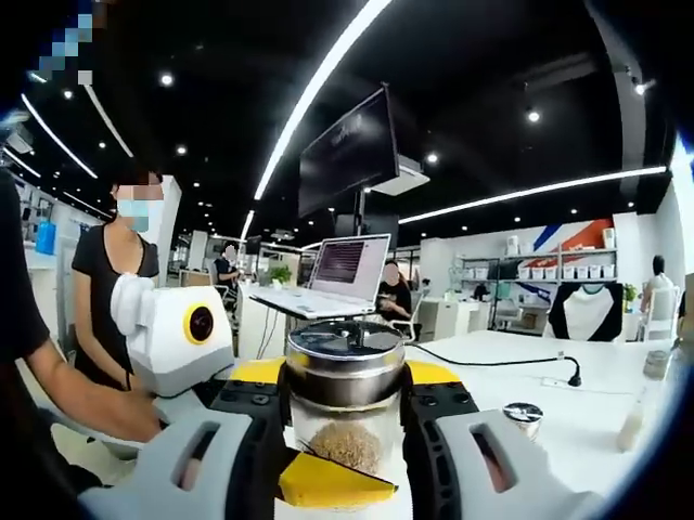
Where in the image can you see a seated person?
(108, 293)

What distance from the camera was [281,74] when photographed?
1.797 m

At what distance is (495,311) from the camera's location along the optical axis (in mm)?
3064

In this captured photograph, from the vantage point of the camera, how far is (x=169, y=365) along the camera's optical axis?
0.090m

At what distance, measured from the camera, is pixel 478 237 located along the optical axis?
4.894 m

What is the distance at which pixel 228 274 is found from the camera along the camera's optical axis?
326.1 centimetres

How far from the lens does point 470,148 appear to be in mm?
2694

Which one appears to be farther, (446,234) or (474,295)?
(446,234)

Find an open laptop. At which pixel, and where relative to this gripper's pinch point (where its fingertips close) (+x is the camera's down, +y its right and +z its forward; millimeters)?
(336, 276), offset (4, -41, 695)

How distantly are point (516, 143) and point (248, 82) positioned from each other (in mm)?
3540

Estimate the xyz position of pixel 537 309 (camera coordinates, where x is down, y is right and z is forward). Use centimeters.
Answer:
(97.3, 380.1, 326.4)

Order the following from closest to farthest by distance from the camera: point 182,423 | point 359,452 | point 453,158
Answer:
1. point 182,423
2. point 359,452
3. point 453,158

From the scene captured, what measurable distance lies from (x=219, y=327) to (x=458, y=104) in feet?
9.686

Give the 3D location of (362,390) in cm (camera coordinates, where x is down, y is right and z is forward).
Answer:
(5.1, 0.7, 7.9)

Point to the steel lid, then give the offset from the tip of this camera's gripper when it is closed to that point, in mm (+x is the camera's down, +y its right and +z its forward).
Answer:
[345, 363], offset (-17, -11, -49)

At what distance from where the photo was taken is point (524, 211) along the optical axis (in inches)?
154.67

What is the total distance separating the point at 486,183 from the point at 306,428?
176.34 inches

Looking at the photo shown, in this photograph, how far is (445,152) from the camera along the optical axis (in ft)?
9.624

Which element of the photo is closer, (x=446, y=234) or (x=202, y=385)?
(x=202, y=385)
